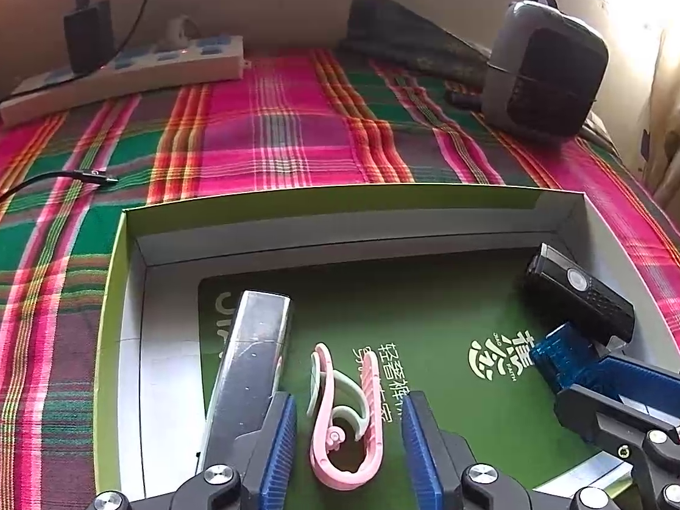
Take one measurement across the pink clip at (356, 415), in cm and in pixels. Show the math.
Real size ~ 2.0 cm
Opposite edges: (316, 417), (381, 415)
Size in the image = sqrt((381 - 316)**2 + (417 - 415)**2) = 65 px
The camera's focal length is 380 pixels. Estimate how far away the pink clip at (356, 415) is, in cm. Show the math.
Distance = focal length * real size / size in the image = 380 * 2.0 / 65 = 11.7 cm
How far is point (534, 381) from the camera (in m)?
0.151
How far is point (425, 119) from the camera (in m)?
0.285
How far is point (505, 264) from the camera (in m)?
0.189
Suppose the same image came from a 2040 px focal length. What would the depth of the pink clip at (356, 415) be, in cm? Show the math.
Distance = focal length * real size / size in the image = 2040 * 2.0 / 65 = 62.8 cm
